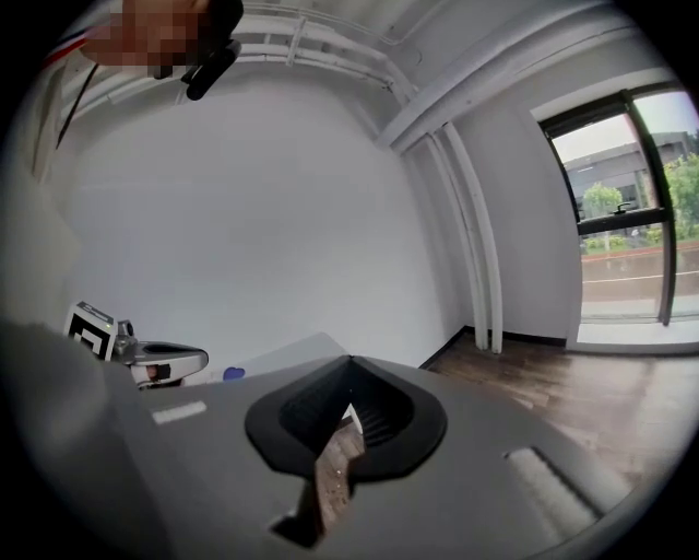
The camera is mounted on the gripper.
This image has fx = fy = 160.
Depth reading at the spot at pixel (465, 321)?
That's 1.507 metres.
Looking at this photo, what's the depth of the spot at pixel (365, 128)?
Its depth is about 1.195 metres.
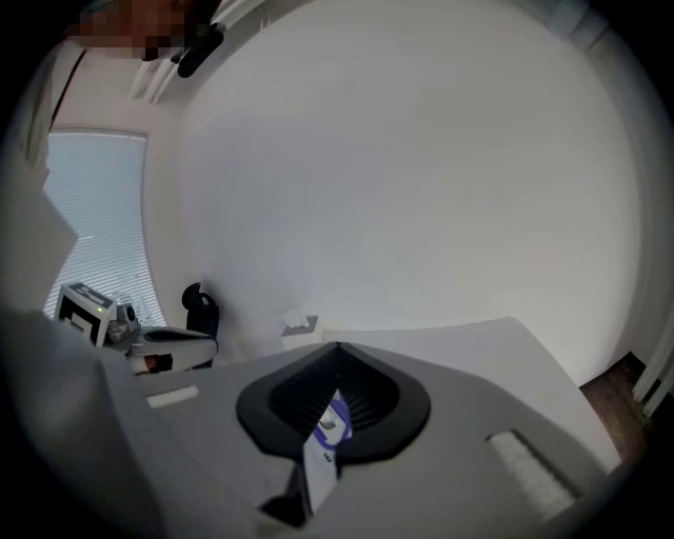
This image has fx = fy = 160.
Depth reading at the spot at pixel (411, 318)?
That's 0.461 metres.
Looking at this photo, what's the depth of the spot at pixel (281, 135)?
Its depth is about 0.465 metres.
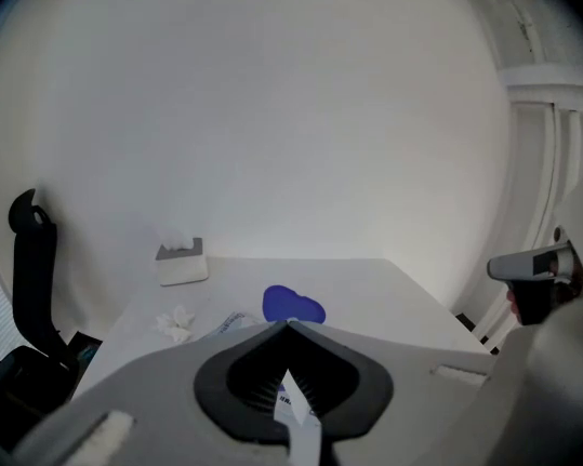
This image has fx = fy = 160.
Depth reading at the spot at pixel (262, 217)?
That's 0.457 metres.
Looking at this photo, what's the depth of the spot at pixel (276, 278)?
Its depth is about 0.417 metres.
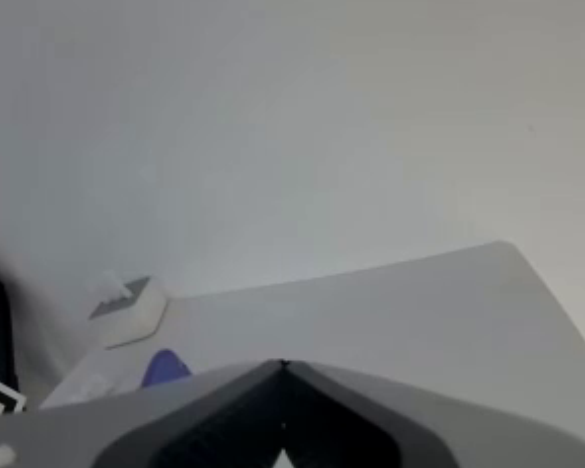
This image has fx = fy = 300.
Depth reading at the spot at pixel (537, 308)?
That's 0.297 metres.
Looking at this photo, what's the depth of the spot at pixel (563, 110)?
Its depth is about 0.327 metres.
